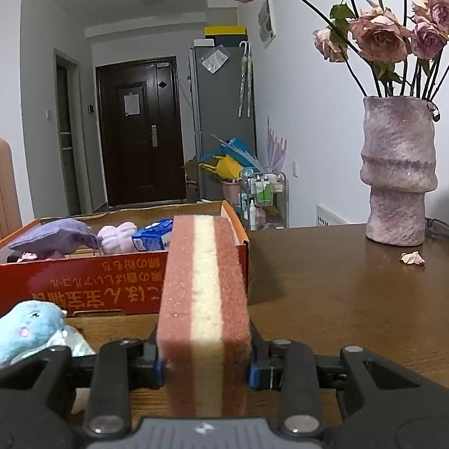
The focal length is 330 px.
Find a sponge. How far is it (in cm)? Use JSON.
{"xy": [203, 322], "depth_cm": 10.4}
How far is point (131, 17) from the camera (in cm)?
363.3
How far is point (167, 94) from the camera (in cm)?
441.1
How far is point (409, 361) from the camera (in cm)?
23.1
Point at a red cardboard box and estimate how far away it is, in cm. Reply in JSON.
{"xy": [82, 284], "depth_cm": 33.2}
